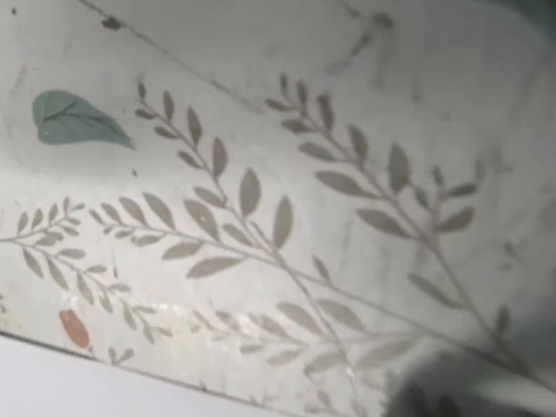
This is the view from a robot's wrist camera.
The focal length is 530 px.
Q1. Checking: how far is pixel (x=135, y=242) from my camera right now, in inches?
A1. Around 4.3 inches.

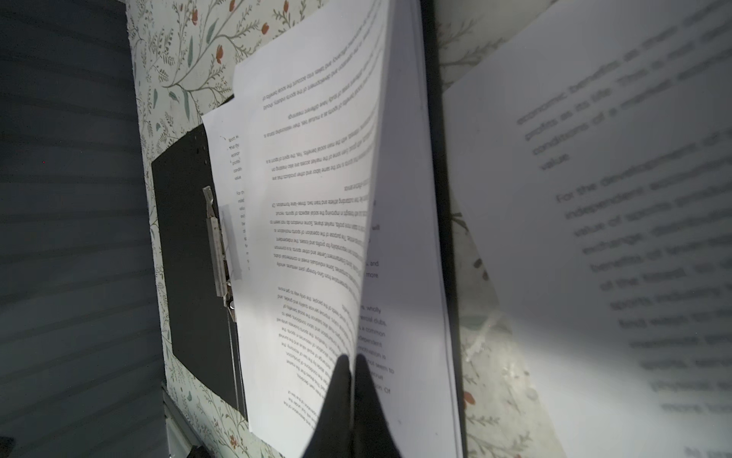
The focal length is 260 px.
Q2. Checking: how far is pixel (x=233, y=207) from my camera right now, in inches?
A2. Around 9.3 inches.

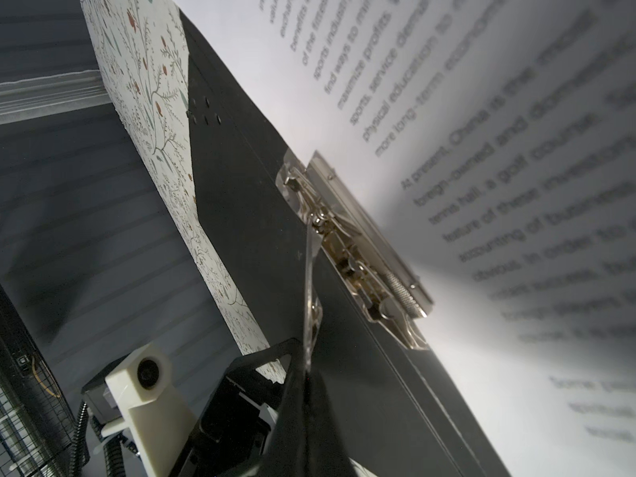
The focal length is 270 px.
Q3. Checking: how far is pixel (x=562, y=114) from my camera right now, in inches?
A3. Around 2.2 inches.

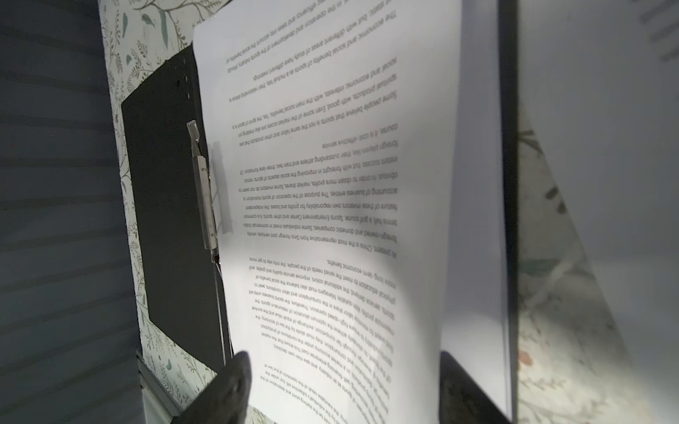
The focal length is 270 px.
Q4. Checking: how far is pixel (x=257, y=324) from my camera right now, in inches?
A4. Around 8.8 inches.

